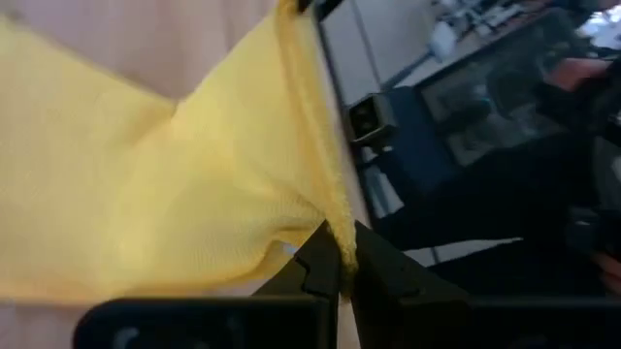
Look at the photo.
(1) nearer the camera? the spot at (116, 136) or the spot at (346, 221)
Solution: the spot at (346, 221)
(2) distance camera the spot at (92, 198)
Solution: 17.9 cm
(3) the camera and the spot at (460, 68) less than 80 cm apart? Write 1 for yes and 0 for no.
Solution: 0
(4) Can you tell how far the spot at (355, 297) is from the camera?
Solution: 8.5 cm
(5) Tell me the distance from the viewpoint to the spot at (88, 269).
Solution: 16.6 cm
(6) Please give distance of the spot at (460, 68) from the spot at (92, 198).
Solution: 150.0 cm
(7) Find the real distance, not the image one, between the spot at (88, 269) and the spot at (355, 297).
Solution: 15.5 cm
